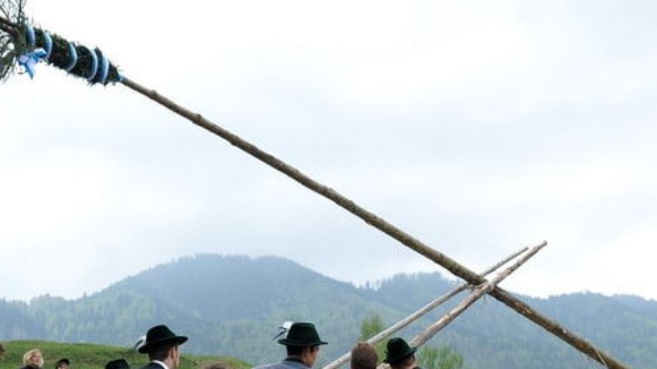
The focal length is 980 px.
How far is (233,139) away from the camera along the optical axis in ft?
33.6

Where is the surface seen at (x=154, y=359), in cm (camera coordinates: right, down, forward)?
(-118, 118, 659)

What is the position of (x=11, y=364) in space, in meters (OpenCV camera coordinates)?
(-13.99, 7.93, 42.92)

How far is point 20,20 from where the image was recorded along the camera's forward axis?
8330 mm

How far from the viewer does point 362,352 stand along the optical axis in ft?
24.4

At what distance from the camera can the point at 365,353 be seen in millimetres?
7457

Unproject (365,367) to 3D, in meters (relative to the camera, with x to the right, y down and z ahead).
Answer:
(0.28, 1.39, 7.43)

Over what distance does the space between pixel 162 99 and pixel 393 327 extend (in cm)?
351

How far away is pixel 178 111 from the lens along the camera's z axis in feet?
32.4

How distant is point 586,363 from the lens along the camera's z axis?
1189 centimetres

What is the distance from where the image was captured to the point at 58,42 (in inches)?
347

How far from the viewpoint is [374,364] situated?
746 cm

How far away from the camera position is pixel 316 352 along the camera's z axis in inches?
263
